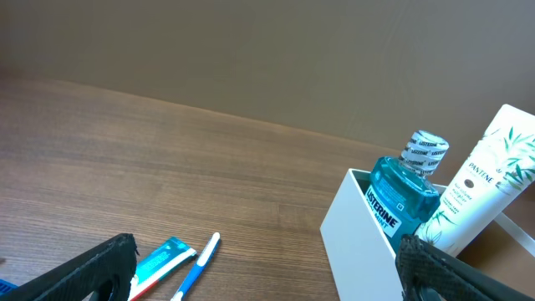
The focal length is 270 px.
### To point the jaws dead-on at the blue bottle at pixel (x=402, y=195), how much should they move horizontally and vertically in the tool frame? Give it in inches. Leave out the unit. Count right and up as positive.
[+5.0, -3.0]

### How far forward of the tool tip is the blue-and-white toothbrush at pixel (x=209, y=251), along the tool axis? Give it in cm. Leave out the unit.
13.4

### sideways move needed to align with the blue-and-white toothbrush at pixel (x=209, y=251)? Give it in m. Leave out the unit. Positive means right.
-0.060

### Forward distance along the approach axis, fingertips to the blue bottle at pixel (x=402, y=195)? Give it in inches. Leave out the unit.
5.5

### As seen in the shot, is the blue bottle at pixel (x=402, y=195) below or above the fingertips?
above

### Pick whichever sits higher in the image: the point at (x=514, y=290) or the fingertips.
the fingertips

